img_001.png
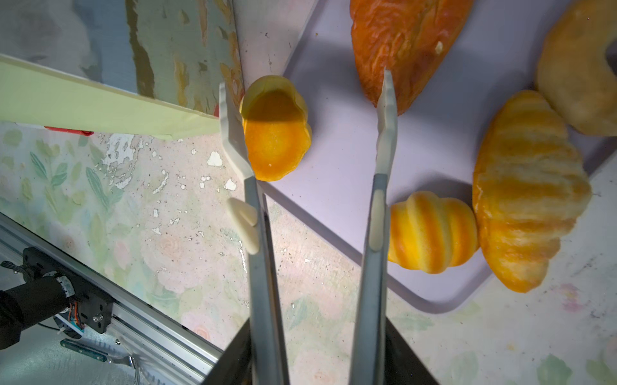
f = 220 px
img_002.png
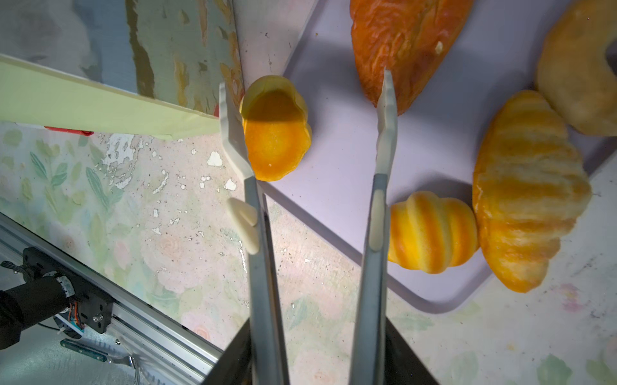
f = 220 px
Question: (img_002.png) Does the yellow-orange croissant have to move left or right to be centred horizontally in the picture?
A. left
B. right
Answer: A. left

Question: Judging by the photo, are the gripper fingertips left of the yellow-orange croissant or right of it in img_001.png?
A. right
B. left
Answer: B. left

